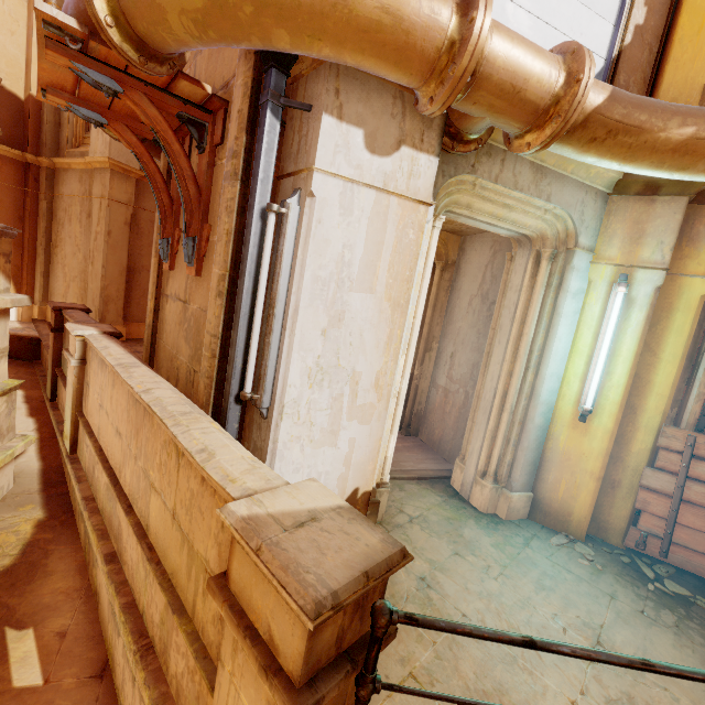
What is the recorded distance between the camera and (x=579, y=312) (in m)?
4.05

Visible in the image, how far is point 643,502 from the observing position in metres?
3.96

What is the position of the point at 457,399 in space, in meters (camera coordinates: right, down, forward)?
(1.65, 0.74, 5.54)

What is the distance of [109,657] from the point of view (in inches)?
144

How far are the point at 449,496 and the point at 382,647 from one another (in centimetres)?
322

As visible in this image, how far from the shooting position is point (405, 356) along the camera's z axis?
358cm

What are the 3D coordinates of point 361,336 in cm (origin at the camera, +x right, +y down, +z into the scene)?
(8, -13, 295)

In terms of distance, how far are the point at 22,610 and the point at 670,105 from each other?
7.88 metres

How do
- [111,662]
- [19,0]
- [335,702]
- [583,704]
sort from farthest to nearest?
[19,0], [111,662], [583,704], [335,702]

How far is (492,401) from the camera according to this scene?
171 inches

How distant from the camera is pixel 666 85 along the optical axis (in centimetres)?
366

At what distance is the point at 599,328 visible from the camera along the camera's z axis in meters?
3.94

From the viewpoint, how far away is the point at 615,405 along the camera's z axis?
12.8 feet

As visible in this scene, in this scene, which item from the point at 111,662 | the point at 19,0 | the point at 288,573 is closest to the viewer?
the point at 288,573

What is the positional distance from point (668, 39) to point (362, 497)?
6202 mm

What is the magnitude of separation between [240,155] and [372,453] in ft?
8.83

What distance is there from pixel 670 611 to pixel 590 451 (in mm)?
1494

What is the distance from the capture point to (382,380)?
3.10 meters

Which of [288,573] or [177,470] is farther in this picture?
[177,470]

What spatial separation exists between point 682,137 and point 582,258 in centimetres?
132

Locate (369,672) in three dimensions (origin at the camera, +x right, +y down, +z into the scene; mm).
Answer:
(72, 1354, 1491)

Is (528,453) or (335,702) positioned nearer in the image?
(335,702)

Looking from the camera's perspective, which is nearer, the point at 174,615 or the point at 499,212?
the point at 174,615
